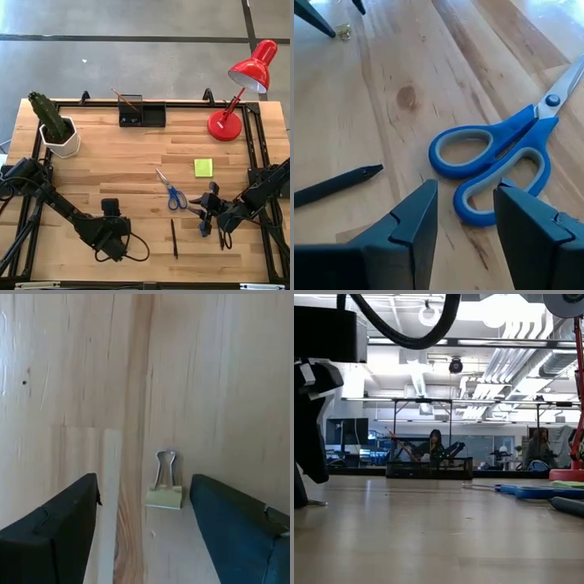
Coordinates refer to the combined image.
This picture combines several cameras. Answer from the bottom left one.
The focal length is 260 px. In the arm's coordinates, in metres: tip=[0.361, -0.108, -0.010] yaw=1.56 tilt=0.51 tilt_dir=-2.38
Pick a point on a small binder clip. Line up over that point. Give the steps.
Small binder clip: at (163, 498)
Where the gripper would land: (155, 484)
Error right in the picture ≈ 0.003 m
Error up in the picture ≈ -0.006 m
Picture right, in the arm's axes = (cos(yaw), sin(yaw)) = (cos(1.56), sin(1.56)) = (0.011, 1.000)
Picture up, in the arm's axes = (-sin(yaw), cos(yaw)) = (-1.000, 0.011)
Move = error right × picture right + error up × picture up = 0.003 × (0.011, 1.000) + (-0.006) × (-1.000, 0.011) = (0.006, 0.003) m
Goal = tip + move = (0.361, -0.108) + (0.006, 0.003) = (0.367, -0.105) m
Distance to move = √(0.006² + 0.003²) = 0.007 m
Lined up before the move (within 0.02 m)? 0.007 < 0.02, so yes
